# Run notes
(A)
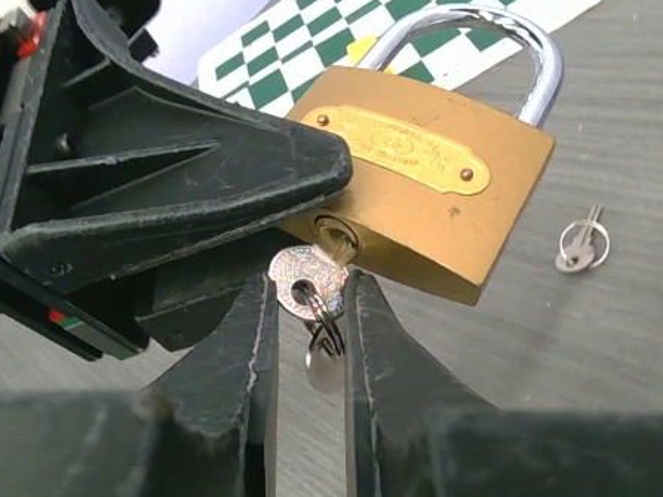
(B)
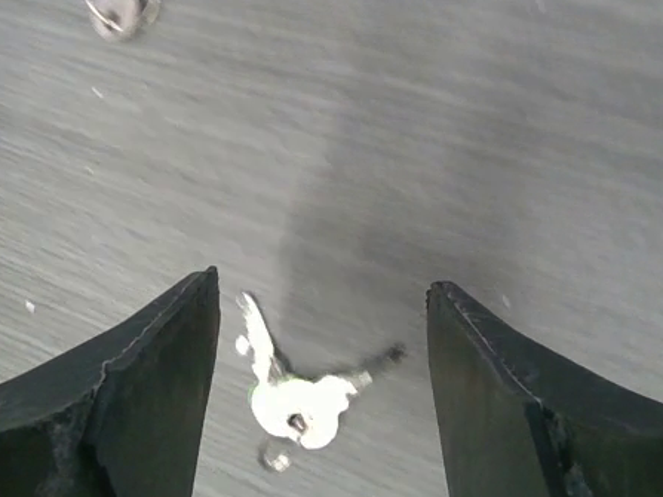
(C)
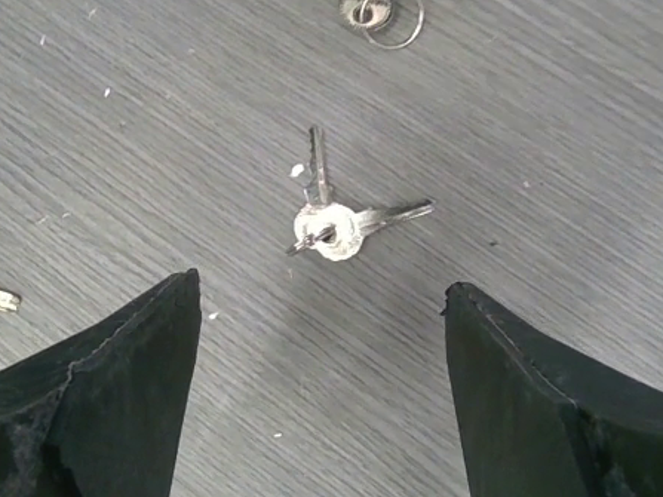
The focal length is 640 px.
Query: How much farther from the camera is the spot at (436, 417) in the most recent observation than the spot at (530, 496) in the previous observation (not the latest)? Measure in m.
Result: 0.159 m
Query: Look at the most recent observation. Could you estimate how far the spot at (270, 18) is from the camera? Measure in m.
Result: 0.236 m
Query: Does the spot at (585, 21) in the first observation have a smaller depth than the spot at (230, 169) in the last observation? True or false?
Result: False
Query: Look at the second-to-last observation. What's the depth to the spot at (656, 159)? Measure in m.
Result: 0.169 m
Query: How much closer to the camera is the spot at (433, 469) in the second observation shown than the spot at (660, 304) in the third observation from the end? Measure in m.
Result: 0.088 m
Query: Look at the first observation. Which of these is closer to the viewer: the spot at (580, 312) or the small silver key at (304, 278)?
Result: The small silver key at (304, 278)
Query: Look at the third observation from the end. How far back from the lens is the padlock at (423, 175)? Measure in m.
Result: 0.147 m
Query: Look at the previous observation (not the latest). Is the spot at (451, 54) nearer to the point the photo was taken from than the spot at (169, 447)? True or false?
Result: False
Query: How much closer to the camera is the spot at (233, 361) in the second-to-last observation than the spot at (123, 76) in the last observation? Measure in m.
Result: 0.037 m
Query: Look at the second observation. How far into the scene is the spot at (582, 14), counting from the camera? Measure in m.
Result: 0.170 m
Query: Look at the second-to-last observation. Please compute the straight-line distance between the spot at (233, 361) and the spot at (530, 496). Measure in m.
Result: 0.144 m
